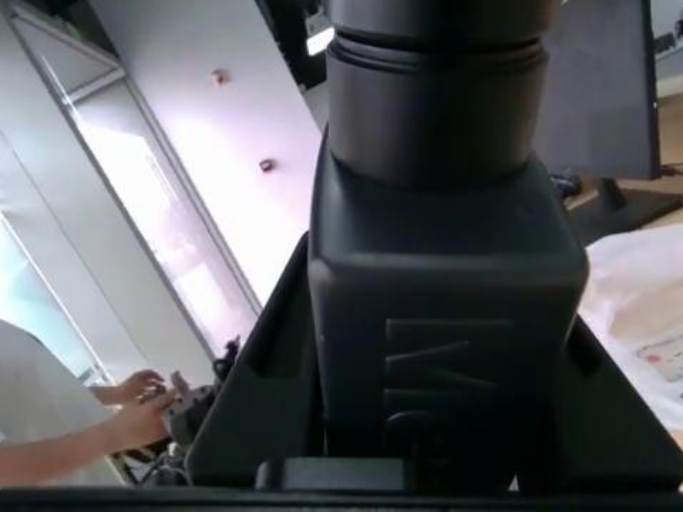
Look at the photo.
[request] How far off is pixel 340,174 from whoever took this picture in mm? A rough figure will do. Number only.
[reply] 71
[request] Say the depth of pixel 653,347. Report lengths in mm. A rough figure will do. Number only.
[reply] 462
[request] If you measured straight from pixel 473,148 to pixel 503,138 with a ruler, what would you get in mm? A rough figure will do. Number only.
[reply] 5
